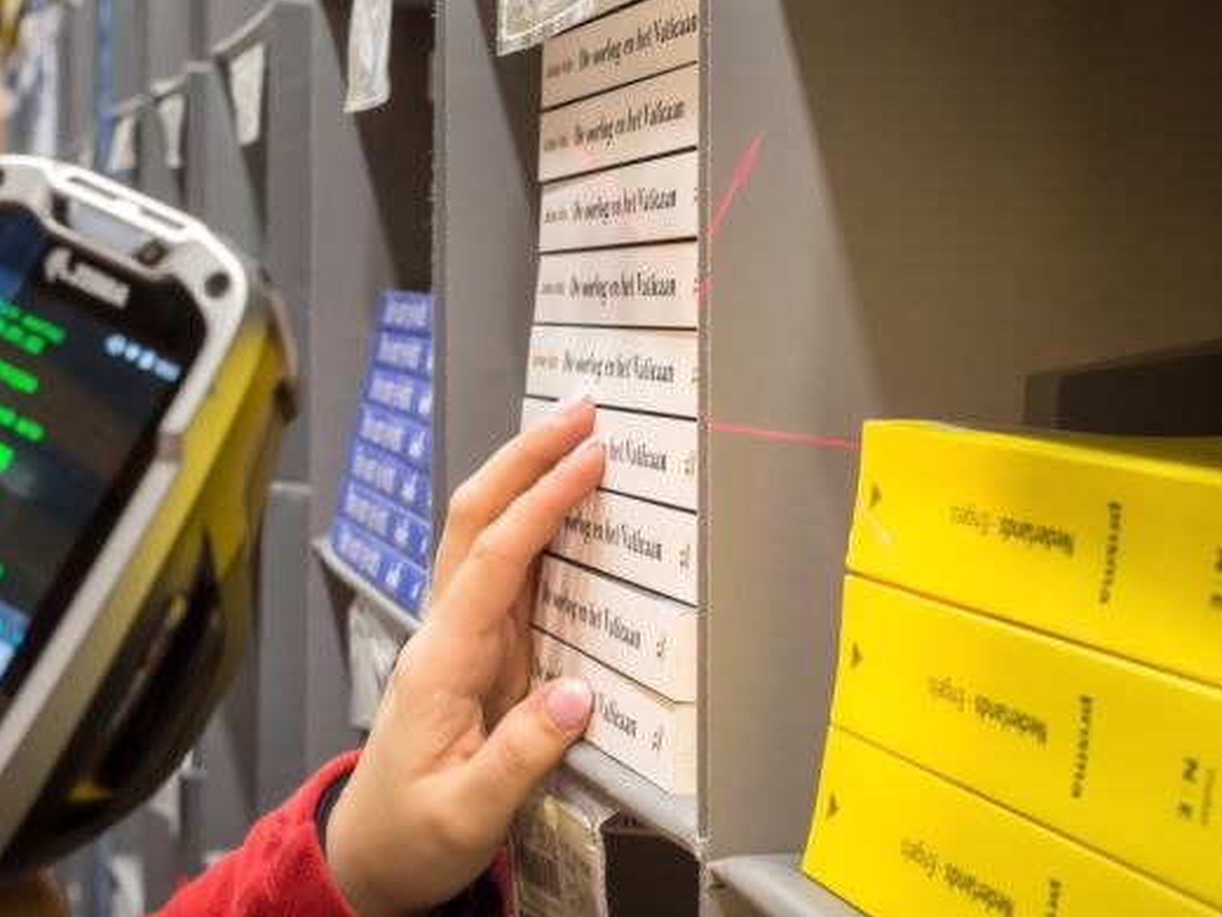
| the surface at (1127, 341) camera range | 995mm |
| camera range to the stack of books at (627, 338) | 1061mm |
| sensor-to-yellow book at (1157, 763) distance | 744mm |
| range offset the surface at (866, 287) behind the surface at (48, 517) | 219mm |
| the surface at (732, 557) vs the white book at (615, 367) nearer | the surface at (732, 557) |
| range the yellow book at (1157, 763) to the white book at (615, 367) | 381mm |
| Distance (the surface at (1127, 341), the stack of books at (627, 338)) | 212mm |
